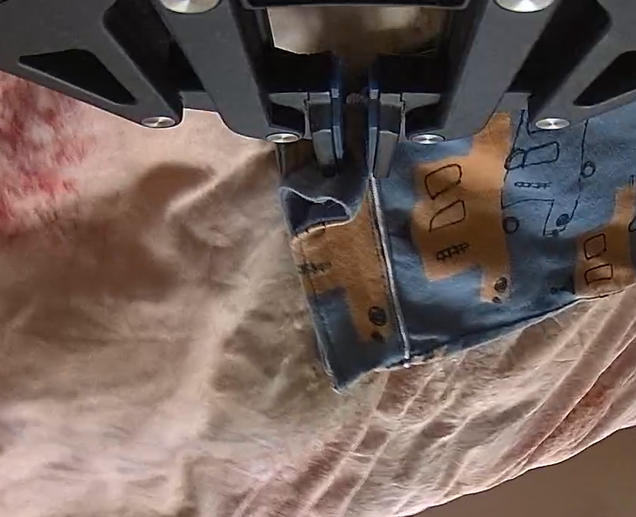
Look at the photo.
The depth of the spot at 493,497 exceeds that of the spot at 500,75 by 1.513m.
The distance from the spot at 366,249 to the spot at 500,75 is 0.143m.
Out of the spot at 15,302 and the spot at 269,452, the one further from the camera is the spot at 269,452.
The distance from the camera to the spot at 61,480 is 0.238m.
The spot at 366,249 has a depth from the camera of 0.213m.
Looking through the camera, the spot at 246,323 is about 0.225m away.
